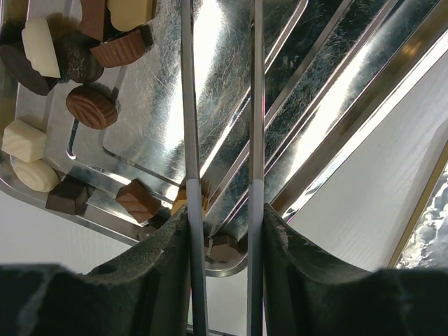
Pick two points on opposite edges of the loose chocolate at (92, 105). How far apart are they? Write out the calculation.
True size ≈ 2.6 cm
Edges: (81, 122), (102, 93)
Apparent size = sqrt((102 - 81)^2 + (122 - 93)^2) = 36 px
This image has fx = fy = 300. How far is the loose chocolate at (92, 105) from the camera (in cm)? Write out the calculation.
Distance from the camera = focal length * true size / apparent size = 300 * 2.6 / 36 = 21.7 cm
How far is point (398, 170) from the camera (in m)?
0.237
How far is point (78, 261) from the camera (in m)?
0.342
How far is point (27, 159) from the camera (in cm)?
24.3
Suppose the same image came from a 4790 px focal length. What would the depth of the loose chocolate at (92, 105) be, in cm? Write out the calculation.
Distance from the camera = focal length * true size / apparent size = 4790 * 2.6 / 36 = 345.9 cm
